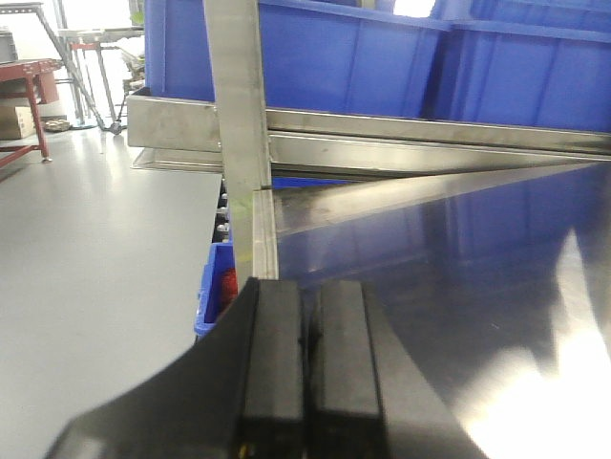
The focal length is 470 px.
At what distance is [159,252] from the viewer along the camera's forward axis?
6.605ft

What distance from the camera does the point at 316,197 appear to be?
598mm

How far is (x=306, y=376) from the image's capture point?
8.3cm

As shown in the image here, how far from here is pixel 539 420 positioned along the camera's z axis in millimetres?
256

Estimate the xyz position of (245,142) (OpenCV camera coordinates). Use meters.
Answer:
(-0.063, -0.084, 0.602)

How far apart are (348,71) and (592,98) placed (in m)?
0.37

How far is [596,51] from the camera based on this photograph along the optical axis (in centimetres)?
68.8

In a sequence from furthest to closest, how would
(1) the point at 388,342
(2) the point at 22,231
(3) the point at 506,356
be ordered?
(2) the point at 22,231 → (3) the point at 506,356 → (1) the point at 388,342

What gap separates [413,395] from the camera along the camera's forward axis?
7.6 cm

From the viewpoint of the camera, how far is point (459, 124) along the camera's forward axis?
26.86 inches

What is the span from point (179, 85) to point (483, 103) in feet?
1.47

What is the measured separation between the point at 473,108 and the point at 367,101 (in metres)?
0.16

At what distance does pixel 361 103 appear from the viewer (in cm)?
74.5

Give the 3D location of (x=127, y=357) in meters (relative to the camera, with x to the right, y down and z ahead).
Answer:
(-0.509, 0.450, 1.446)

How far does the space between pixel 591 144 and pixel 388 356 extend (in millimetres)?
779

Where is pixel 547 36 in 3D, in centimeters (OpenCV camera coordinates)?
(35.0, -23.8, 66.5)

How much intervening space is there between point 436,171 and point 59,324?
4.502 feet

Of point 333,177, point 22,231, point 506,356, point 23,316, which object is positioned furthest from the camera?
point 22,231

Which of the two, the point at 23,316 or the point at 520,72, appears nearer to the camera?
the point at 520,72

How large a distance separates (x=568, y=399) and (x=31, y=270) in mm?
2077

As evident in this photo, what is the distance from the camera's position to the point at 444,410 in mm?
73

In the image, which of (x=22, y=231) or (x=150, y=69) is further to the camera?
(x=22, y=231)
